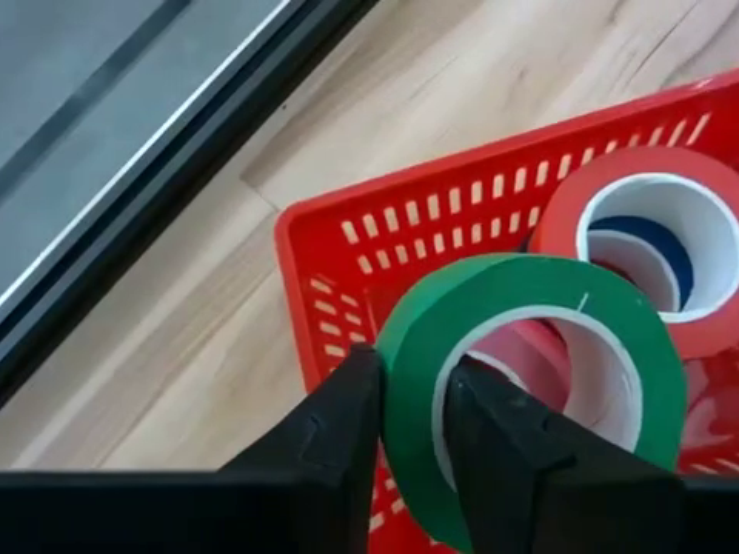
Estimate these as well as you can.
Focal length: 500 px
Can you tell me how I should move the hand, sideways, vertically and forward or back, to get to the pink-red tape roll located at x=661, y=248?
Right 8.6 cm; up 1.1 cm; forward 5.8 cm
